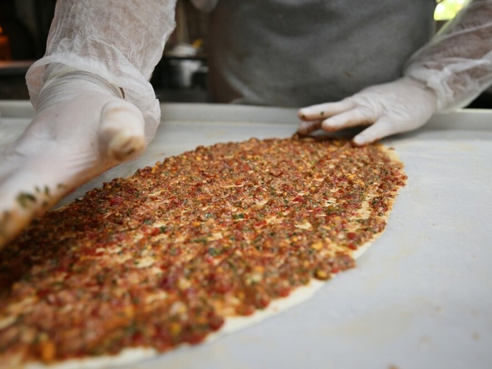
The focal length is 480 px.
Q1. Check whether the distance from the camera to the white latex glove at (373,111) is below 1000 mm. Answer in JSON.
A1. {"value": true}

Q2. The lahmacun dough at (155,261) and the point at (249,122): which one is nearer to the camera? Answer in JSON.
A2. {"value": "lahmacun dough at (155,261)"}

Q3. distance camera the point at (458,47)
(Unit: millimetres) Answer in JSON.
A3. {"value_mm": 627}

Q4. How far does the point at (313,349) lie from the point of view of this shot (millimetres)? Answer in JSON.
A4. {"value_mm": 288}

Q5. Work out how far the white latex glove at (373,111) is from the point at (458,47). (Unit: millimetres) Answer in JSON.
A5. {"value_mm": 154}

Q6. Can you tell if the point at (127,333) is more than 180 mm away from the camera? Answer in JSON.
A6. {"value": true}

Q7. Compute the norm of the vector from the lahmacun dough at (155,261) to the point at (127,333). (Unit: millimetres) Answer in JSON.
A7. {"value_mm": 65}

